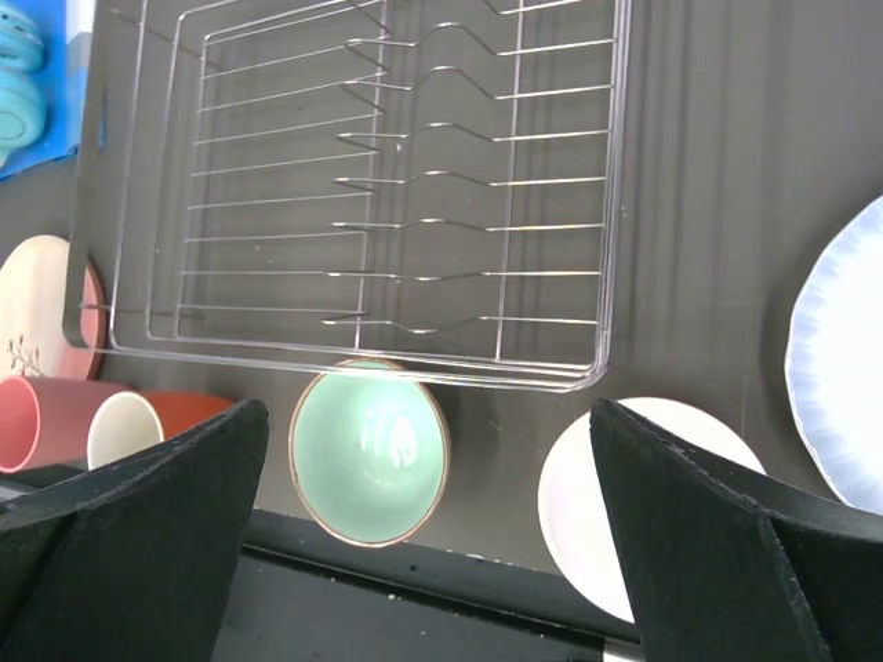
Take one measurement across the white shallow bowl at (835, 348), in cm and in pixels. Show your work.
Actual size ≈ 12.4 cm
Edge pixels: (834, 239), (834, 491)
Size in the image = 491 - 239 = 252 px
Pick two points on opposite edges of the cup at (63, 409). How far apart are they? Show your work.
Actual size ≈ 7.0 cm
Edge pixels: (63, 379), (63, 462)
Size in the image = 462 - 379 = 83 px
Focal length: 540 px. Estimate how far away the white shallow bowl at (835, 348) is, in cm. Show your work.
Depth = focal length * actual size / size in the image = 540 * 12.4 / 252 = 26.6 cm
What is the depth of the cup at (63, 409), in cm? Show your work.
Depth = focal length * actual size / size in the image = 540 * 7.0 / 83 = 45.5 cm
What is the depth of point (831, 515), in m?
0.07
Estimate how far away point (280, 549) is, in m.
0.46
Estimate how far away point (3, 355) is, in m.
0.61
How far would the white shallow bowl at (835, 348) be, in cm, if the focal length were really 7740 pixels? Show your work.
Depth = focal length * actual size / size in the image = 7740 * 12.4 / 252 = 380.9 cm
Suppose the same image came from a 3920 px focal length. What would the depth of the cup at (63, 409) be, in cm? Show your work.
Depth = focal length * actual size / size in the image = 3920 * 7.0 / 83 = 330.6 cm
